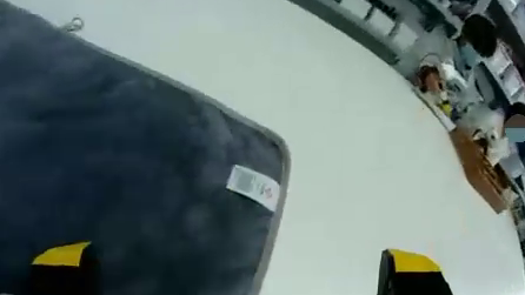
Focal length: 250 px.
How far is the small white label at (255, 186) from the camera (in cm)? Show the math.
Real span ≈ 5.2 cm
Edges: (230, 174), (278, 198)
Span in pixels = √((278 - 230)² + (198 - 174)²) = 54 px
Depth = focal length × real span / span in pixels = 250 × 5.2 / 54 = 24.1 cm
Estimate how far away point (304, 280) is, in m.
0.19
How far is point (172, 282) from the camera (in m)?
0.15
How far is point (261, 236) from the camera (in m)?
0.20
